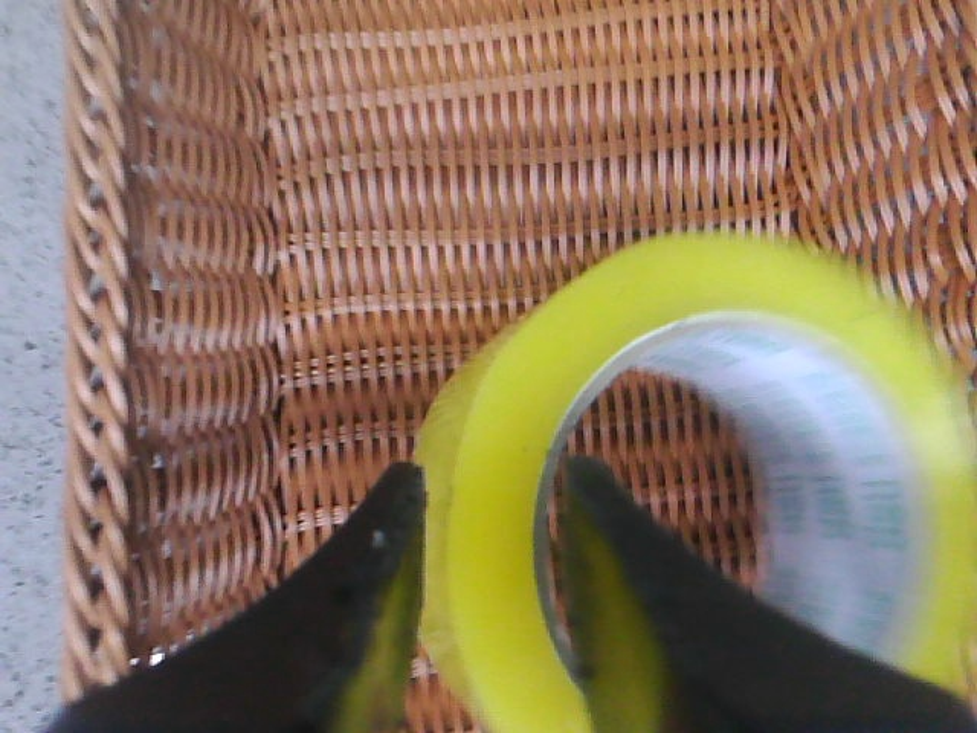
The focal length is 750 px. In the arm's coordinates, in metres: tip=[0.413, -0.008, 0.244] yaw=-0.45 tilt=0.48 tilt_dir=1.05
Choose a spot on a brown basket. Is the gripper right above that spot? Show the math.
Brown basket: pixel (324, 191)
Where the gripper would land: (479, 532)
Gap right in the picture ≈ -0.047 m
Gap up in the picture ≈ 0.091 m
Picture right, in the arm's axes = (cos(yaw), sin(yaw)) = (cos(-0.45), sin(-0.45)) = (0.900, -0.435)
Picture up, in the arm's axes = (-sin(yaw), cos(yaw)) = (0.435, 0.900)
Move = gap right × picture right + gap up × picture up = -0.047 × (0.900, -0.435) + 0.091 × (0.435, 0.900) = (-0.003, 0.102) m
Goal = tip + move = (0.413, -0.008) + (-0.003, 0.102) = (0.410, 0.094) m
Distance to move = √((-0.003)² + 0.102²) = 0.102 m
Lined up (within 0.02 m)? 0.102 ≥ 0.02, so no
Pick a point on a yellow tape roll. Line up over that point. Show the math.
Yellow tape roll: pixel (835, 388)
Where the gripper would land: (479, 532)
Gap right in the picture ≈ 0.075 m
Gap up in the picture ≈ 0.029 m
Picture right, in the arm's axes = (cos(yaw), sin(yaw)) = (cos(-0.45), sin(-0.45)) = (0.900, -0.435)
Picture up, in the arm's axes = (-sin(yaw), cos(yaw)) = (0.435, 0.900)
Move = gap right × picture right + gap up × picture up = 0.075 × (0.900, -0.435) + 0.029 × (0.435, 0.900) = (0.080, -0.007) m
Goal = tip + move = (0.413, -0.008) + (0.080, -0.007) = (0.493, -0.015) m
Distance to move = √(0.080² + (-0.007)²) = 0.080 m
Lined up already (within 0.02 m)? 0.080 ≥ 0.02, so no
